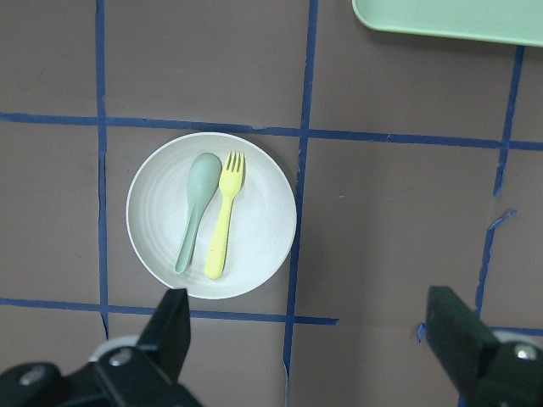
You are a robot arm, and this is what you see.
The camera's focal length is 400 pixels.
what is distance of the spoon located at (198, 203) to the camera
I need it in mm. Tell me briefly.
The spoon located at (198, 203) is at a depth of 468 mm.
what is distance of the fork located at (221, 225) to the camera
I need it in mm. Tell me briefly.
The fork located at (221, 225) is at a depth of 477 mm.
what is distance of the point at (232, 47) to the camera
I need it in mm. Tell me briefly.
The point at (232, 47) is at a depth of 450 mm.
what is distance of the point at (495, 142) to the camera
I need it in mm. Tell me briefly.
The point at (495, 142) is at a depth of 468 mm.
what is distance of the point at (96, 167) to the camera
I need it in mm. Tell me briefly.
The point at (96, 167) is at a depth of 477 mm.
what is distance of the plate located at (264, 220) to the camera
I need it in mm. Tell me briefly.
The plate located at (264, 220) is at a depth of 486 mm.
